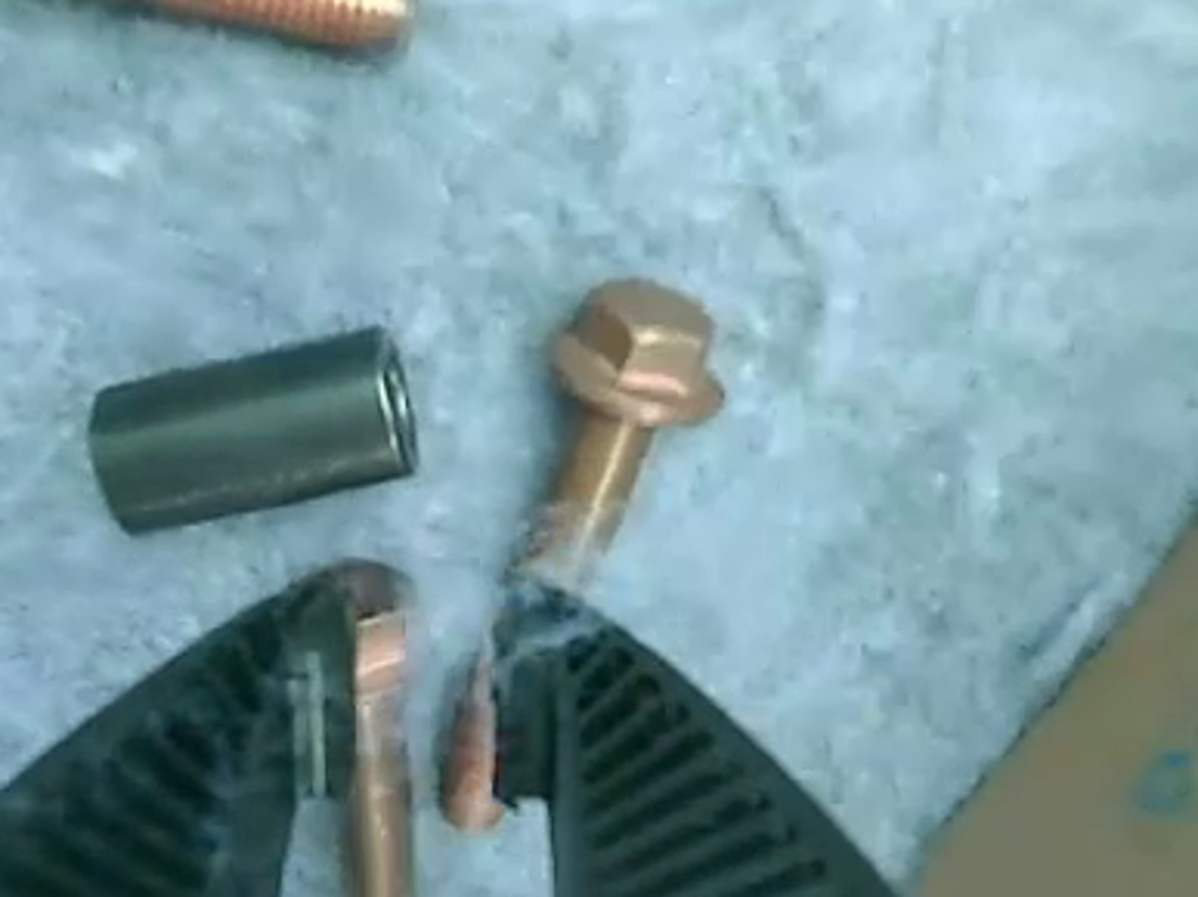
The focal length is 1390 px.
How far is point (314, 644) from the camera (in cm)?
11.8
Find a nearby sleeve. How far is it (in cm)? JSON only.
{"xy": [255, 425], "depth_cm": 15.3}
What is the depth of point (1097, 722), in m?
0.168
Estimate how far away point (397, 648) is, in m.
0.167
